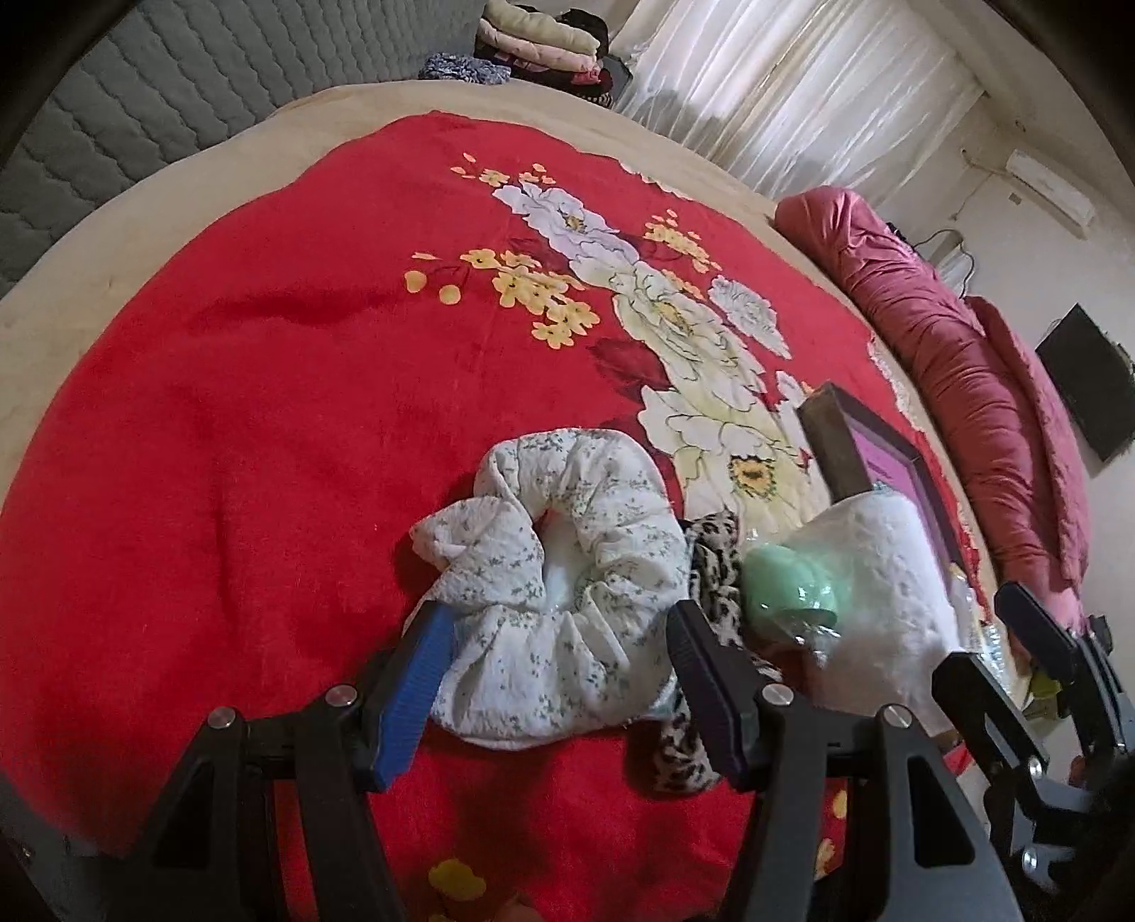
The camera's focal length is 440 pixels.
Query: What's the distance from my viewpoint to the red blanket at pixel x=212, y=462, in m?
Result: Around 0.117 metres.
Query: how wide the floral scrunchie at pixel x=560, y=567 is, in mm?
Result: Around 80 millimetres across.
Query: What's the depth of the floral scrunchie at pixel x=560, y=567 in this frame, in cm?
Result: Its depth is about 13.4 centimetres.
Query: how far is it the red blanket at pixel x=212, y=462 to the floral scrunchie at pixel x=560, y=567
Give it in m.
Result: Estimated: 0.129 metres.
